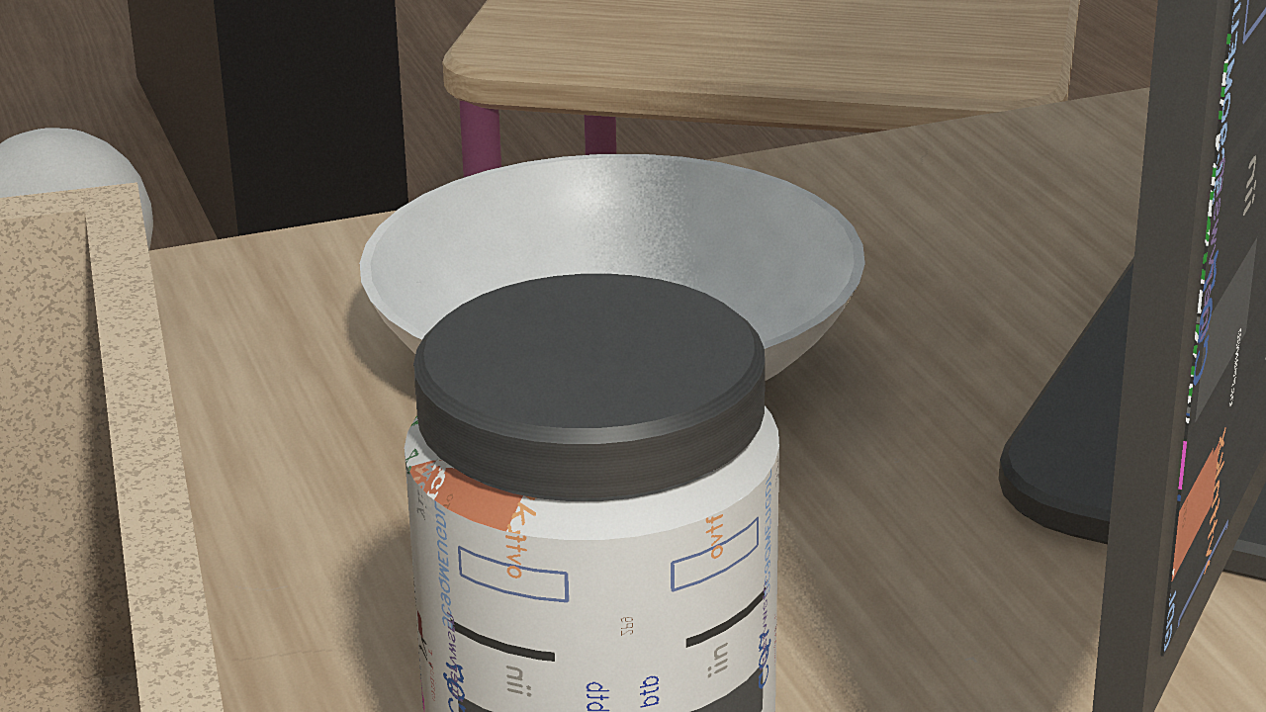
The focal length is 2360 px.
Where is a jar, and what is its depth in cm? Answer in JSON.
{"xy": [593, 502], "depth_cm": 42.0}
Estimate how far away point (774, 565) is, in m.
0.45
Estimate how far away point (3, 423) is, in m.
0.51
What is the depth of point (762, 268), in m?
0.70
